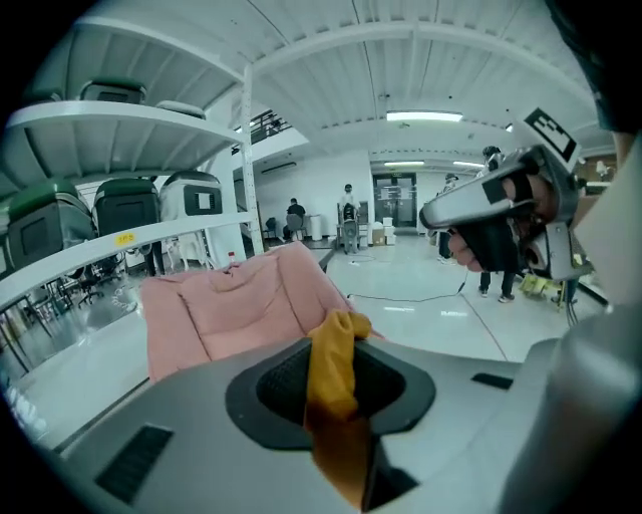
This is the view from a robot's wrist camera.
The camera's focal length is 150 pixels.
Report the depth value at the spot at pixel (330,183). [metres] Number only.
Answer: 4.13
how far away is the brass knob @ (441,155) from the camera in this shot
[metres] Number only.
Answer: Not in the image
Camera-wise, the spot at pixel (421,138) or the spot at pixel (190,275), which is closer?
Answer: spot at pixel (190,275)
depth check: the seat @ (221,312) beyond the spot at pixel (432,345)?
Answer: No
